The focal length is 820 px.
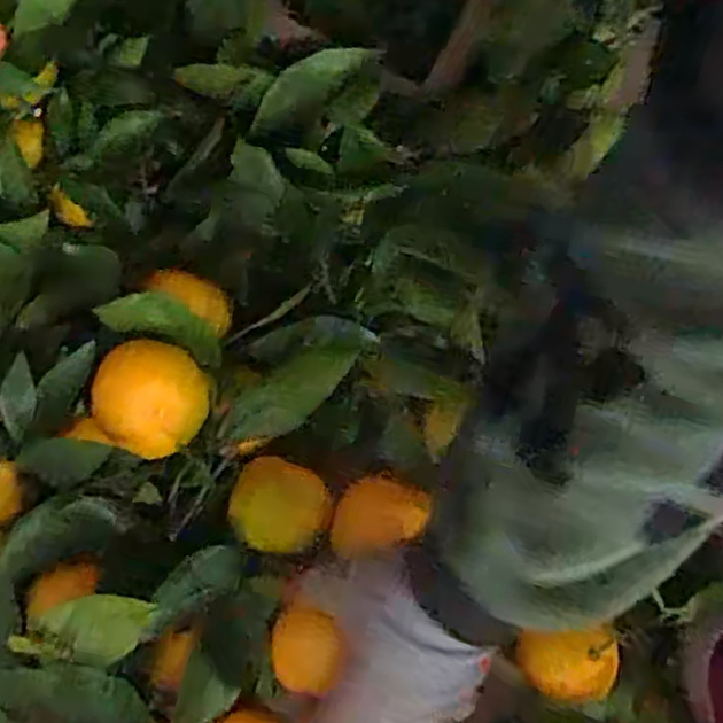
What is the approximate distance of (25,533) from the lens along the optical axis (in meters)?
0.47

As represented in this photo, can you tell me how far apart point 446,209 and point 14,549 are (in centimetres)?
35.1

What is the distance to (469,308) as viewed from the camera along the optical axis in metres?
0.56

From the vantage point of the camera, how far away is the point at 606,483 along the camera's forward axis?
31.3cm

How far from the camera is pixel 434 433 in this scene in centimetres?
54.6

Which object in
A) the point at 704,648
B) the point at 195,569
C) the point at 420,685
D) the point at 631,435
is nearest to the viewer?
the point at 631,435

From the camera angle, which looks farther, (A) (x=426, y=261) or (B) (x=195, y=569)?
(A) (x=426, y=261)

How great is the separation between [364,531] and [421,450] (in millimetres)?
72

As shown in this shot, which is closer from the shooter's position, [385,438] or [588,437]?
[588,437]

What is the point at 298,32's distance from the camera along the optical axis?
606mm

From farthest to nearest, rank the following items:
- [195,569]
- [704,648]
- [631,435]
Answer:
[704,648] > [195,569] > [631,435]

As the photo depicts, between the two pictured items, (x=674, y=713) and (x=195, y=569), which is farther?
(x=674, y=713)

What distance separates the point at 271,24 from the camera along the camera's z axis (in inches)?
23.88

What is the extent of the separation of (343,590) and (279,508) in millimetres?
90

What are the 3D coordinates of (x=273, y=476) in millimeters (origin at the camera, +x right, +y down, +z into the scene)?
(-55, 70, 502)

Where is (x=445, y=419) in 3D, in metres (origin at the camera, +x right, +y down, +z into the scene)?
(0.052, 0.037, 0.547)

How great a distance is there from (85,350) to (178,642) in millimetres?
177

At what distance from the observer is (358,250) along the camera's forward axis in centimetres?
54.8

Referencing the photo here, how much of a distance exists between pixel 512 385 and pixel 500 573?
7.7 cm

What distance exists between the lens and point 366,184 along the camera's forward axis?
56.1cm

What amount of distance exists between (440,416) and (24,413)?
26.4 cm

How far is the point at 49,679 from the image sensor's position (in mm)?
439

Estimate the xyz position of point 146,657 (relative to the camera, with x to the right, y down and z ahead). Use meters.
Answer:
(-0.123, 0.168, 0.457)
